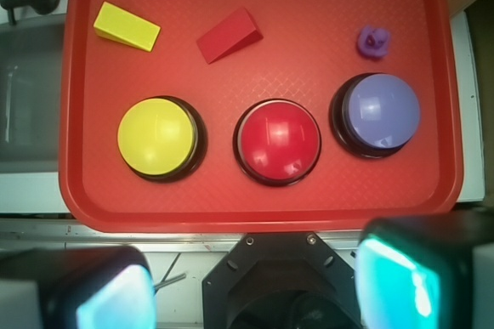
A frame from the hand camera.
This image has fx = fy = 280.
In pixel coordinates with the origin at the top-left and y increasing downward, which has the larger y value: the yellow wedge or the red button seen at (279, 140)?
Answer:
The red button
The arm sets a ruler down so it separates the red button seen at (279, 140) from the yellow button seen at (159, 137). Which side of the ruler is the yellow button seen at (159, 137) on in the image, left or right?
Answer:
Left
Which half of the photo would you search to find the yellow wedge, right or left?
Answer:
Left
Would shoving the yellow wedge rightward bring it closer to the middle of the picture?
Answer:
Yes
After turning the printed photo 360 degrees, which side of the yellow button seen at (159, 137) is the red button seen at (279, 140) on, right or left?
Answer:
Right
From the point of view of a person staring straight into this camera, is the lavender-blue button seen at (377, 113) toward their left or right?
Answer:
Left
